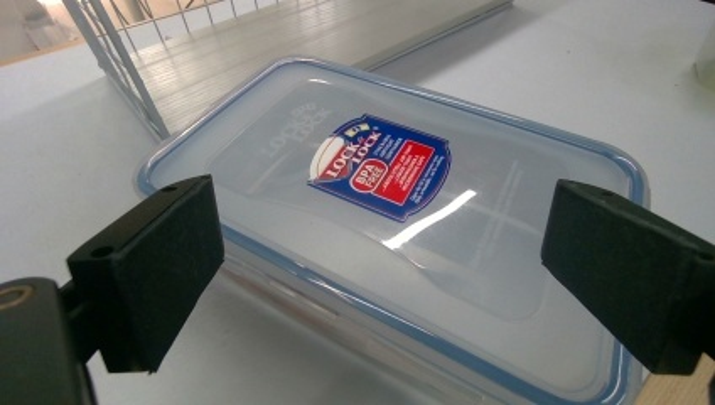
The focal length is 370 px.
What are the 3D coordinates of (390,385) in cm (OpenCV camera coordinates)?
(1.5, 7.9, 15.7)

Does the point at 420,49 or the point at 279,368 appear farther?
the point at 420,49

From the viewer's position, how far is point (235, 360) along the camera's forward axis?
164 mm

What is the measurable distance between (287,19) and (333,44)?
71 millimetres

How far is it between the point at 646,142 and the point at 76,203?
38.7cm

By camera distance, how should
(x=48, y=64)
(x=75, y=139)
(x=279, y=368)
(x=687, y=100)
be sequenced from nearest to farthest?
(x=279, y=368) → (x=75, y=139) → (x=687, y=100) → (x=48, y=64)

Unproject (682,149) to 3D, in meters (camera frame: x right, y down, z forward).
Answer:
(0.232, -0.037, 0.257)

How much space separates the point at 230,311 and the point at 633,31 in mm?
455

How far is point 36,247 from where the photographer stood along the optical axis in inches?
7.99

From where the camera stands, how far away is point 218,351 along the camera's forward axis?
166 millimetres

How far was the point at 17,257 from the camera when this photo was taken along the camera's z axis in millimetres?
198

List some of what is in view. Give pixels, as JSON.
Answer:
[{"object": "container", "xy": [397, 228]}]

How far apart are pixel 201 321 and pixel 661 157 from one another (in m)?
0.309

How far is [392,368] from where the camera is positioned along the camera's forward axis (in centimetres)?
16.1

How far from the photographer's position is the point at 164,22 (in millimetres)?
360

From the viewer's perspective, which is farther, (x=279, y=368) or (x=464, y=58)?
(x=464, y=58)

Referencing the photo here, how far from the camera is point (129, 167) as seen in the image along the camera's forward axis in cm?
24.5

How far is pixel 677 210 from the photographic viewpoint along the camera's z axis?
0.222m
